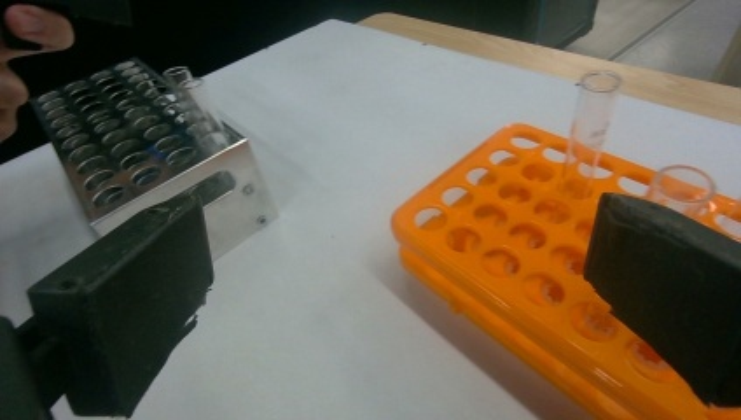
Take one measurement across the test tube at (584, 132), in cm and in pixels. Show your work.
Real span ≈ 1.5 cm
Endpoints: (572, 129), (605, 138)
Apparent span = √((605 − 572)² + (138 − 129)²) = 34 px
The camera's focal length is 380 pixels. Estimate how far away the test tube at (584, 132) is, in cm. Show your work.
Distance = focal length × real span / apparent span = 380 × 1.5 / 34 = 16.8 cm
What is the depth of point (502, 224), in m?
0.198
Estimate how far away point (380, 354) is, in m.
0.208
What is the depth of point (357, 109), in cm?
39.6
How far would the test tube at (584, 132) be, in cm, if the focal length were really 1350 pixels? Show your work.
Distance = focal length × real span / apparent span = 1350 × 1.5 / 34 = 59.6 cm
